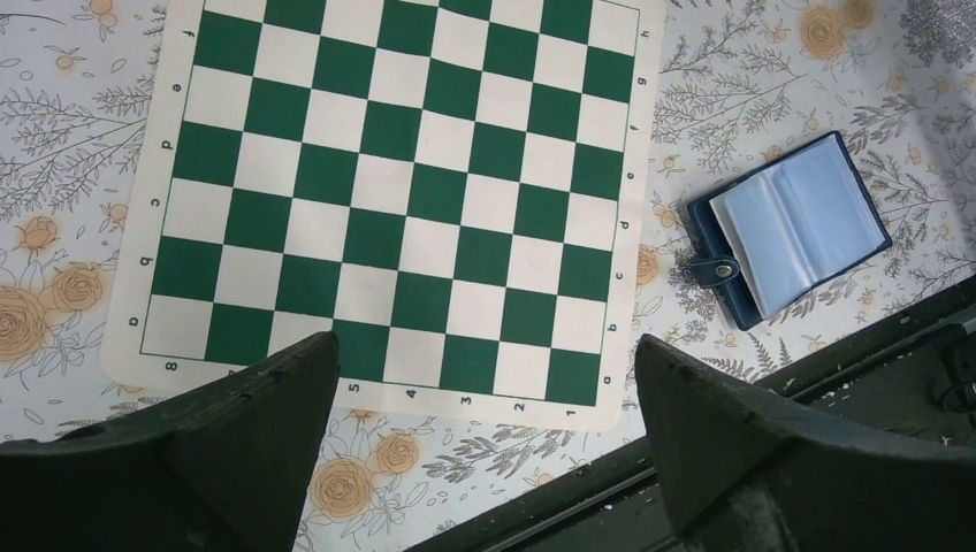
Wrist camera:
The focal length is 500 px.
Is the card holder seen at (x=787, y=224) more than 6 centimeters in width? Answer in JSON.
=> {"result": true}
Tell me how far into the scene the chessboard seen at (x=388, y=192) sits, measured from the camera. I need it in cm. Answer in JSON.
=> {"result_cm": 33.0}
